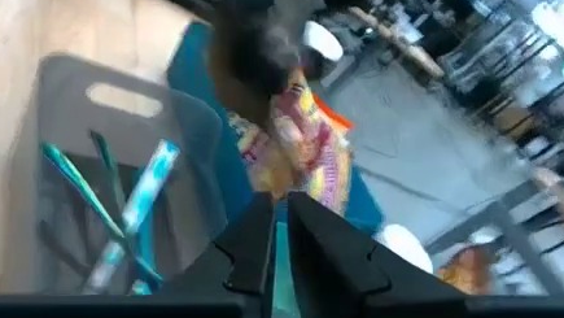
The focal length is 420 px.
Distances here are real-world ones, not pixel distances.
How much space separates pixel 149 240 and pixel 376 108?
13.302ft

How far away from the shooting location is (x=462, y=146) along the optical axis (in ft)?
16.517

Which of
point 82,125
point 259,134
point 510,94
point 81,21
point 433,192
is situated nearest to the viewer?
point 82,125

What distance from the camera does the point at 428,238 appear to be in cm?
298.3

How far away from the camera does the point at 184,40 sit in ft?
1.493

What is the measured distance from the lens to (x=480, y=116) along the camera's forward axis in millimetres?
5501

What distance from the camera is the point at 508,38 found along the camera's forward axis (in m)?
5.172

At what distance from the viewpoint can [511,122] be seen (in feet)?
17.582

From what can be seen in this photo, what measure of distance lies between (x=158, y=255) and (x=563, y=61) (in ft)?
19.116

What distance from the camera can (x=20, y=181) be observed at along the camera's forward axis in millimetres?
265

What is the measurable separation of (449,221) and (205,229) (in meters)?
3.406

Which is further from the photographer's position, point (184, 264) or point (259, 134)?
point (259, 134)

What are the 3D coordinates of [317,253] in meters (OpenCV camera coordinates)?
(0.006, 0.017, 0.079)

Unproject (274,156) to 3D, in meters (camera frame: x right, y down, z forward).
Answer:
(-0.007, -0.002, 0.336)

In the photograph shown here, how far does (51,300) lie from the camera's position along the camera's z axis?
3.4cm

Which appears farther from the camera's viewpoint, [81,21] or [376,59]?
[376,59]

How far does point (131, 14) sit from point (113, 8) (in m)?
0.025

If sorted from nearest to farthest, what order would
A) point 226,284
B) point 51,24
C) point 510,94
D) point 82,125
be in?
point 226,284 < point 82,125 < point 51,24 < point 510,94

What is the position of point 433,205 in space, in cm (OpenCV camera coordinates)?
(117.4, 36.1, 345.7)

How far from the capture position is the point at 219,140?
35.6 cm

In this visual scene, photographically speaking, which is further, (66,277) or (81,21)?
(81,21)

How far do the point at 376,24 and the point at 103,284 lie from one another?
8.749ft

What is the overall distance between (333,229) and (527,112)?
596.8 cm
